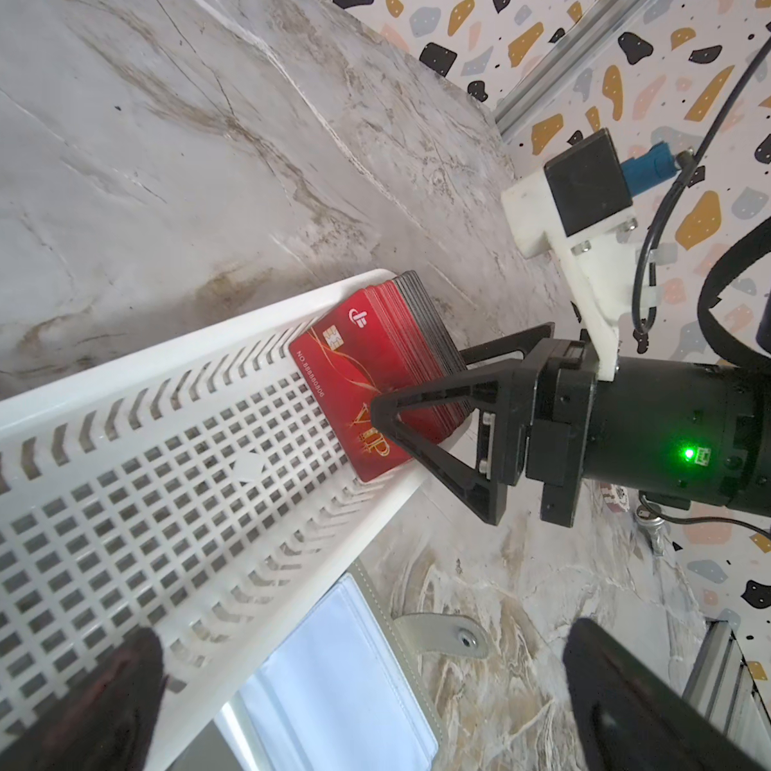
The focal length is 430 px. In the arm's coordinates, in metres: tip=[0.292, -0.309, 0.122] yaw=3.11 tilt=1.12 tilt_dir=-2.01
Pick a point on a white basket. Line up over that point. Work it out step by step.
White basket: pixel (154, 493)
Spot straight below the gripper: (233, 650)
Gap right in the image ≈ -0.026 m
Gap up in the image ≈ 0.054 m
Image right, in the arm's axes = (cos(yaw), sin(yaw)) = (cos(3.11), sin(3.11)) = (-1.000, 0.032)
Image up, in the arm's axes = (-sin(yaw), cos(yaw)) = (-0.032, -1.000)
Move = gap right × image right + gap up × image up = -0.026 × (-1.000, 0.032) + 0.054 × (-0.032, -1.000) = (0.024, -0.055) m
New position = tip + move = (0.292, -0.309) + (0.024, -0.055) = (0.316, -0.364) m
Length of the move = √(0.024² + (-0.055)²) = 0.060 m
Lined up already (within 0.02 m)? 0.060 ≥ 0.02, so no
